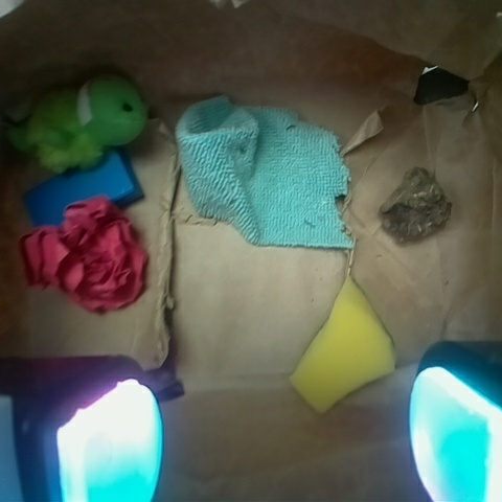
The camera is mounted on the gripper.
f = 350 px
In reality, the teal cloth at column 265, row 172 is 8.9cm wide.
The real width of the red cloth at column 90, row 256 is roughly 5.4cm.
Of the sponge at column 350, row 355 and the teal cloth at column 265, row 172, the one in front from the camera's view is the sponge.
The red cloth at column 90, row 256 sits 17.0cm from the camera.
